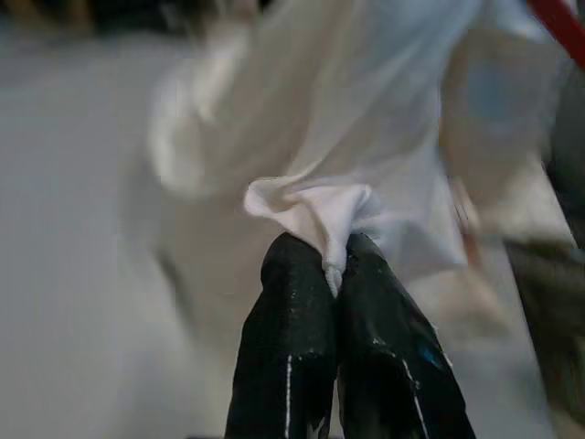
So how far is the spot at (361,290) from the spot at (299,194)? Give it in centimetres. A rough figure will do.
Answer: 3
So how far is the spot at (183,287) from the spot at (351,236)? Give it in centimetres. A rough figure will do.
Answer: 18
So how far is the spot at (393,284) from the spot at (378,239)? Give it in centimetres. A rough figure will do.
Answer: 4
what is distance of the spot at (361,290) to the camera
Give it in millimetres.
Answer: 65
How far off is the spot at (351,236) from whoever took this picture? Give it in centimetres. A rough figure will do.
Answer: 8
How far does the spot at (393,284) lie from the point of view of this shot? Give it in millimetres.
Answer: 67
